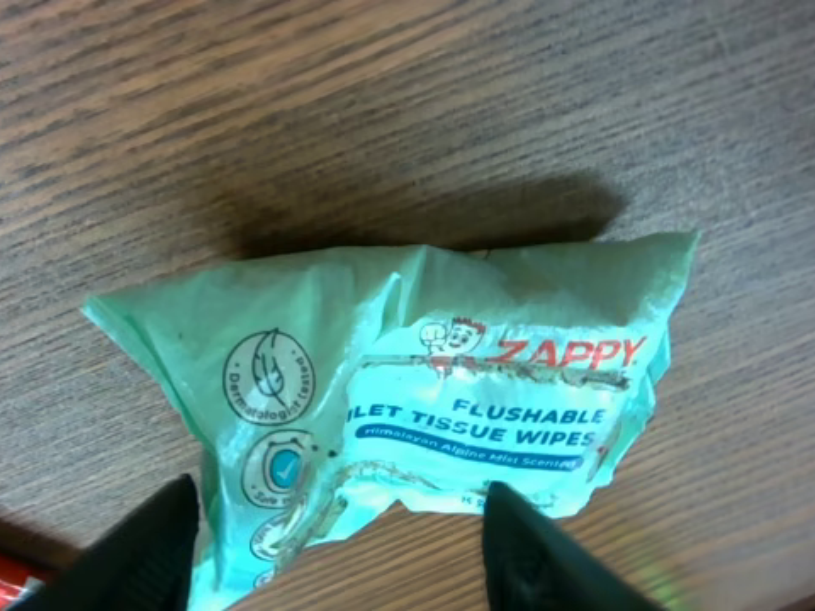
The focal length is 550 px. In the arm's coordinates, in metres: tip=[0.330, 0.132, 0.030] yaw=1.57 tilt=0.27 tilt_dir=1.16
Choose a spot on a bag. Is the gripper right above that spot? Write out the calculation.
Bag: pixel (406, 374)
Going straight down, the gripper lands at: (336, 497)
Offset right in the image: about 0.016 m
Offset up in the image: about 0.017 m
Image right, in the arm's axes = (cos(yaw), sin(yaw)) = (cos(1.57), sin(1.57)) = (0.001, 1.000)
Image up, in the arm's axes = (-sin(yaw), cos(yaw)) = (-1.000, 0.001)
Move = offset right * image right + offset up * image up = 0.016 * (0.001, 1.000) + 0.017 * (-1.000, 0.001) = (-0.017, 0.016) m
Goal = tip + move = (0.330, 0.132) + (-0.017, 0.016) = (0.313, 0.148) m
Distance to move = sqrt((-0.017)^2 + 0.016^2) = 0.023 m
Lined up (within 0.02 m)? 0.023 >= 0.02, so no
